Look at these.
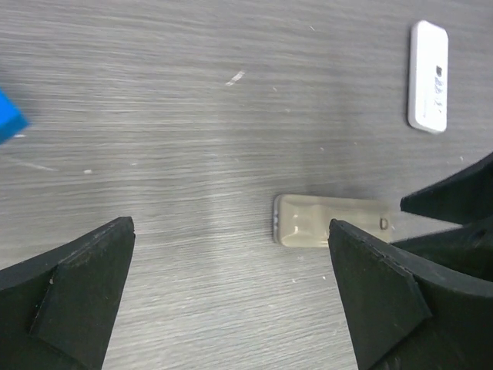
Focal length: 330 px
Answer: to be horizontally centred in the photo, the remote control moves left.
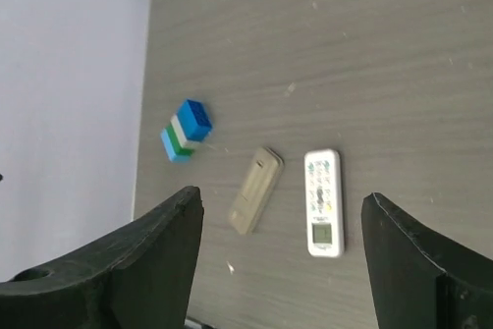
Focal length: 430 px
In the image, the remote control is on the right.
